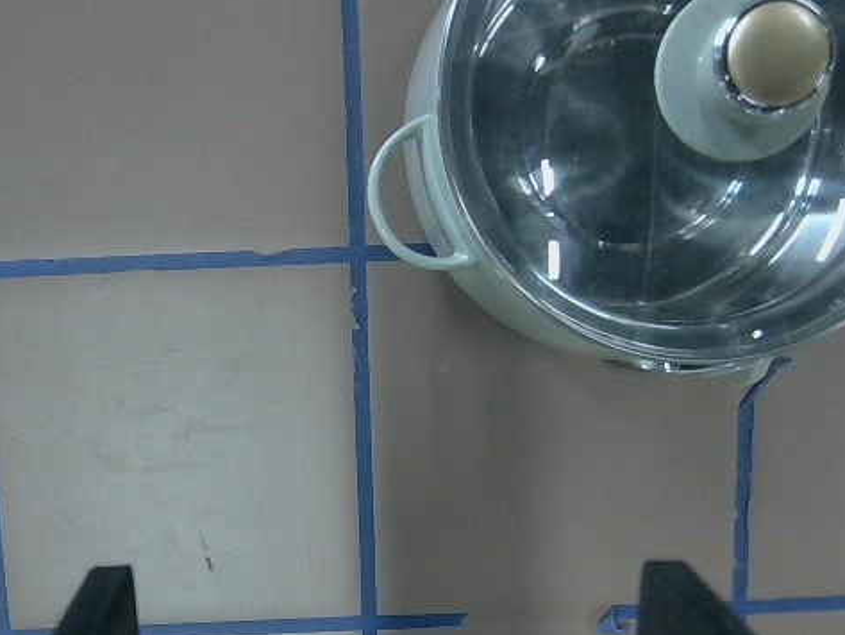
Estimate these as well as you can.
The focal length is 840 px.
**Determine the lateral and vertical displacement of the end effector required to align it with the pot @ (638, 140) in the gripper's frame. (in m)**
Move the gripper 0.151 meters to the right and 0.107 meters up.

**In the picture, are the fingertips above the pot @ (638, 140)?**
No.

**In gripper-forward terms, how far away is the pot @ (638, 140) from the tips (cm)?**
The pot @ (638, 140) is 32.8 centimeters ahead.

